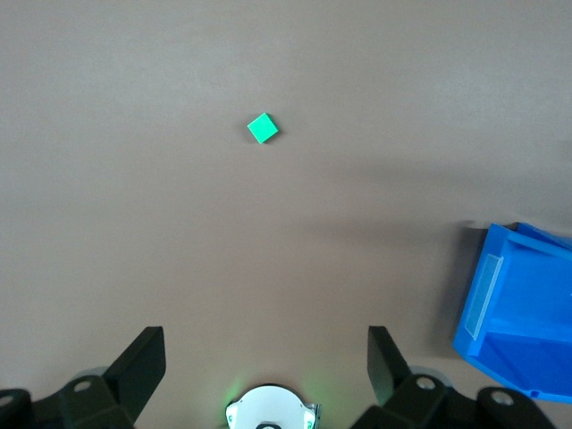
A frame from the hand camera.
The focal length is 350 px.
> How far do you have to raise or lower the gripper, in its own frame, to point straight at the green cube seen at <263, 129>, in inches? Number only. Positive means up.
6.7
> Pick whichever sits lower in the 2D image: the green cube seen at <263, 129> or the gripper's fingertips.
the gripper's fingertips
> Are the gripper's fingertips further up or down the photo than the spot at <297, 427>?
up
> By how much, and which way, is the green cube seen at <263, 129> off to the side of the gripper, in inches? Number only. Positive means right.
-1.2
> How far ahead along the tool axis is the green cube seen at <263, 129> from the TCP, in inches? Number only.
15.9
